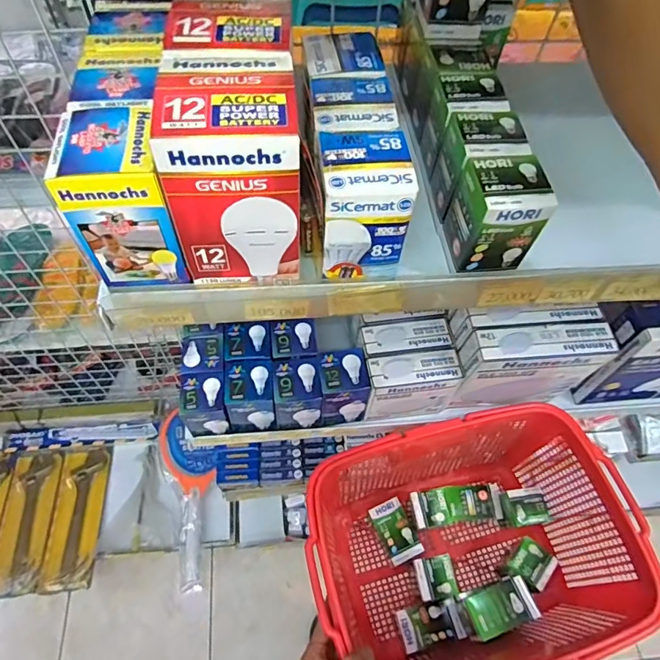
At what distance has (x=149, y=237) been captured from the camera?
30.8 centimetres

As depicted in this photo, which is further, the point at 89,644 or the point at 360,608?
the point at 89,644

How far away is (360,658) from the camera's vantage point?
0.509 meters

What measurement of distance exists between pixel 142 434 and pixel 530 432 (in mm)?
1172

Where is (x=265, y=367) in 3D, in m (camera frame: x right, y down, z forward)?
(-0.086, 0.049, 0.615)

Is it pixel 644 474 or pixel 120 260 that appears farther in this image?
pixel 644 474

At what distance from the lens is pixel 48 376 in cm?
134.3

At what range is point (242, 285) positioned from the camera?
36.0 cm

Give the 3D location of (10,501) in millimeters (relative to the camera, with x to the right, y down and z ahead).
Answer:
(-962, 516, 1388)

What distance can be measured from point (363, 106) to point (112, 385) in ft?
4.357

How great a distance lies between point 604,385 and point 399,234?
0.520m

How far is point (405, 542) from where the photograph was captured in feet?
2.447

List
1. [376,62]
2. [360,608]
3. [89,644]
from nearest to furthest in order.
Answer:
[376,62] → [360,608] → [89,644]

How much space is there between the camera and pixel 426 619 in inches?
27.10

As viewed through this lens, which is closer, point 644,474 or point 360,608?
point 360,608

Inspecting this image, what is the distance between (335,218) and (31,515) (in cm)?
152.1

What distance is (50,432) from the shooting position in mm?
1422

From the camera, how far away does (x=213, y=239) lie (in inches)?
12.45

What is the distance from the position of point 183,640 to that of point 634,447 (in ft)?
4.351

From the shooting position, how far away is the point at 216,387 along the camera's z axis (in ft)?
1.986

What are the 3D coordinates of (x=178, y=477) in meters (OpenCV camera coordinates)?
(-0.454, 0.439, 1.387)

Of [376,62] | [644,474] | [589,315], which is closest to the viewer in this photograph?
[376,62]

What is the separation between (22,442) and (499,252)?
1559 mm
